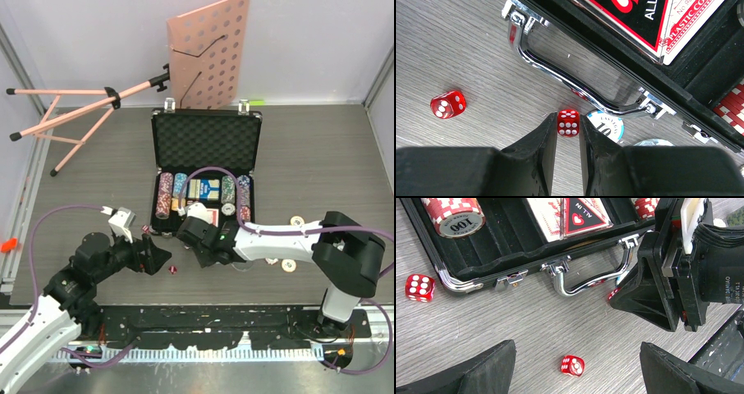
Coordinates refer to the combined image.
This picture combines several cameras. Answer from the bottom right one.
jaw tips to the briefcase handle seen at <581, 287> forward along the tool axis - 111 mm
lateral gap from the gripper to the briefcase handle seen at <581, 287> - Right 4 mm
